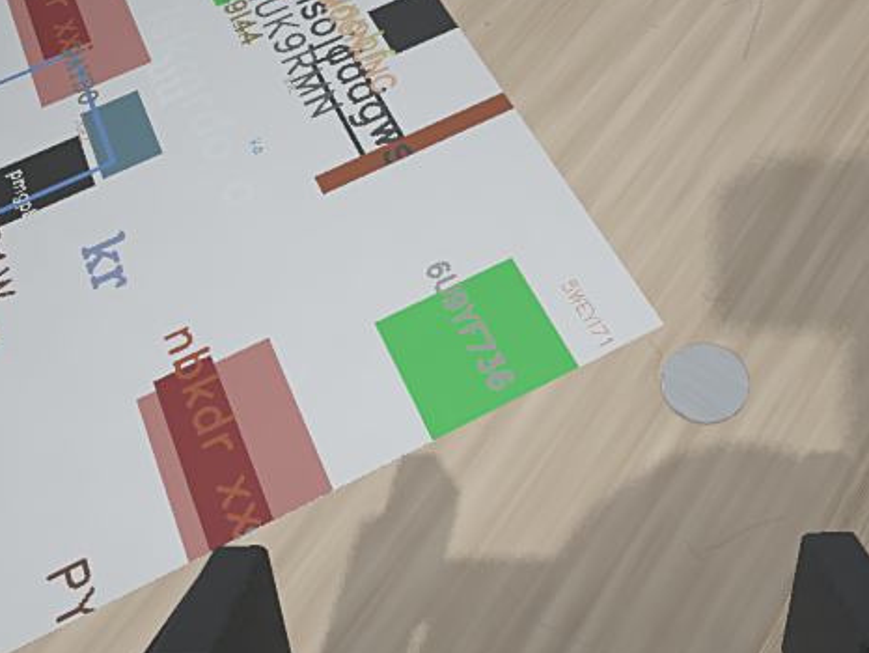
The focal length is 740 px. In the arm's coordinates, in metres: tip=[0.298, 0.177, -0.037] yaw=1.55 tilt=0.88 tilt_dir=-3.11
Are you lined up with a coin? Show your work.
Coin: at (705, 385)
Going straight down, the gripper lands at: (548, 630)
Gap right in the picture: about 0.037 m
Gap up in the picture: about 0.051 m
Picture right, in the arm's axes = (cos(yaw), sin(yaw)) = (cos(1.55), sin(1.55)) = (0.021, 1.000)
Picture up, in the arm's axes = (-sin(yaw), cos(yaw)) = (-1.000, 0.021)
Move = gap right * picture right + gap up * picture up = 0.037 * (0.021, 1.000) + 0.051 * (-1.000, 0.021) = (-0.050, 0.038) m
Goal = tip + move = (0.298, 0.177) + (-0.050, 0.038) = (0.248, 0.215) m
Distance to move = sqrt((-0.050)^2 + 0.038^2) = 0.063 m
Lined up (within 0.02 m)? 0.063 >= 0.02, so no
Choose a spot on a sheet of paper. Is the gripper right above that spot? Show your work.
Sheet of paper: at (217, 275)
Going straight down, the gripper lands at: (548, 630)
Gap right in the picture: about -0.081 m
Gap up in the picture: about 0.089 m
Picture right, in the arm's axes = (cos(yaw), sin(yaw)) = (cos(1.55), sin(1.55)) = (0.021, 1.000)
Picture up, in the arm's axes = (-sin(yaw), cos(yaw)) = (-1.000, 0.021)
Move = gap right * picture right + gap up * picture up = -0.081 * (0.021, 1.000) + 0.089 * (-1.000, 0.021) = (-0.091, -0.079) m
Goal = tip + move = (0.298, 0.177) + (-0.091, -0.079) = (0.207, 0.098) m
Distance to move = sqrt((-0.091)^2 + (-0.079)^2) = 0.121 m
Lined up (within 0.02 m)? 0.121 >= 0.02, so no
